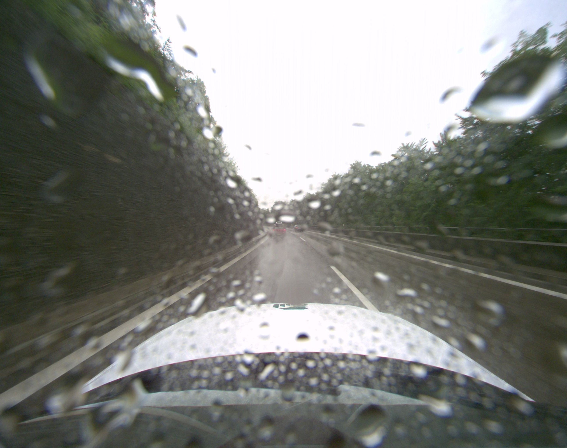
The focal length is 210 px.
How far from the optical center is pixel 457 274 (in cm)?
610

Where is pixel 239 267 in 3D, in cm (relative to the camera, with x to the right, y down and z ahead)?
(-177, 164, 780)

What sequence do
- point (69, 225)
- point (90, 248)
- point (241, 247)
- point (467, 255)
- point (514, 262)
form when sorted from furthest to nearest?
point (241, 247)
point (467, 255)
point (514, 262)
point (90, 248)
point (69, 225)

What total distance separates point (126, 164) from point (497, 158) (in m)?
19.0

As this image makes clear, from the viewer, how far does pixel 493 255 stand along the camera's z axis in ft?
24.6

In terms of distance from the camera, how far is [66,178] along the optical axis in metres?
4.33

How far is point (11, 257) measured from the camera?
321 cm

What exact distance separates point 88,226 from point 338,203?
48.3 meters

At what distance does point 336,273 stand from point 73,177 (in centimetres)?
696

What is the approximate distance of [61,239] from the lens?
3952 mm

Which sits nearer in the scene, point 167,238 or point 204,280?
point 204,280

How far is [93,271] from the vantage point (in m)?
4.39

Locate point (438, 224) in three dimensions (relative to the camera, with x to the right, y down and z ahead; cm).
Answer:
(1603, 16, 2251)

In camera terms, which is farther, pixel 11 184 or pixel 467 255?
pixel 467 255

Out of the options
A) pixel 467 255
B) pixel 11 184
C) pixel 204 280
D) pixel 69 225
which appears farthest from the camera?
pixel 467 255

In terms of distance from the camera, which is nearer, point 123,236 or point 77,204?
point 77,204

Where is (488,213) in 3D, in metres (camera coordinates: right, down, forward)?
(11.32, -0.51, 11.92)

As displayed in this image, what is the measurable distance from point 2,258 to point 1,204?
2.87 feet

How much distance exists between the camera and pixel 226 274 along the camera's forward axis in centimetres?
668

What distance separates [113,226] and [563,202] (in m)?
18.7

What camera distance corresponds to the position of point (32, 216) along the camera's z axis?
3.64m

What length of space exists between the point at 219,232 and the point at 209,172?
162 inches

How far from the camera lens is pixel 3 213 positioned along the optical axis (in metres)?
3.27
